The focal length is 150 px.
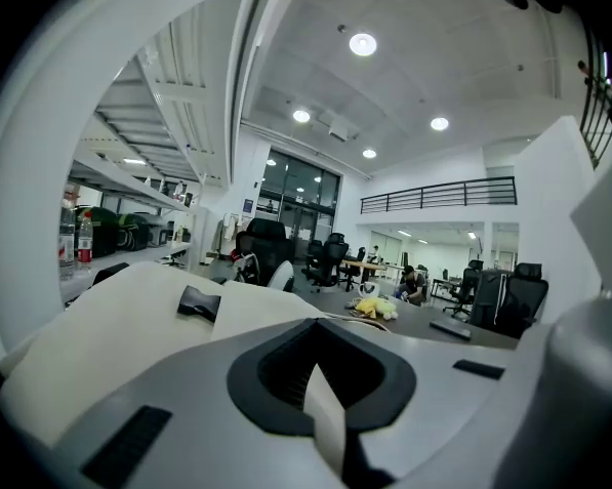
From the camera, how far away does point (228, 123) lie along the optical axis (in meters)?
1.759

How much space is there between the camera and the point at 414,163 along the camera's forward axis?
4.814m

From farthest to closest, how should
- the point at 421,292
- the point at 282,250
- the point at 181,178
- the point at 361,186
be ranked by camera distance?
1. the point at 361,186
2. the point at 421,292
3. the point at 181,178
4. the point at 282,250

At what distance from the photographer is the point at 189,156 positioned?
108.7 cm

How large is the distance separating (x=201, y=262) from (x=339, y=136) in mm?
6123

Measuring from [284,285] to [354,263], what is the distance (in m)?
2.521

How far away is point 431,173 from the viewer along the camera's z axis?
4188 millimetres

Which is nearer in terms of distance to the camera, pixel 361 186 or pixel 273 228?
pixel 273 228

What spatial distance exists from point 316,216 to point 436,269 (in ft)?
18.851

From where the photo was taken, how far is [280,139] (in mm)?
5126

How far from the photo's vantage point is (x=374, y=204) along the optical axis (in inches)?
246.05

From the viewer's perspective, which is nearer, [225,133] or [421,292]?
[225,133]

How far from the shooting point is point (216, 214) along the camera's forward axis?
4678 millimetres

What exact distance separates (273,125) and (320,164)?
8.036ft

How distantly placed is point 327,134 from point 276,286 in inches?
242.76

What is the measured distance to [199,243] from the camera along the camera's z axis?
4331mm

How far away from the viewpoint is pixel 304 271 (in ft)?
8.185

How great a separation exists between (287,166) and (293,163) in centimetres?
31.6

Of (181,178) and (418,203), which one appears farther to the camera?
(418,203)

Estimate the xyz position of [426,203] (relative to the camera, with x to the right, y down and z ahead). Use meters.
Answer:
(4.044, -1.380, 4.237)

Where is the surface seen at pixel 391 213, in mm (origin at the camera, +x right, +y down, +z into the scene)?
(3310, -1204, 5454)

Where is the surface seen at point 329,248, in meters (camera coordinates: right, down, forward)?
(0.344, 0.060, 2.229)

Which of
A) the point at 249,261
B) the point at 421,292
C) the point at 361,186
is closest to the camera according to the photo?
the point at 249,261
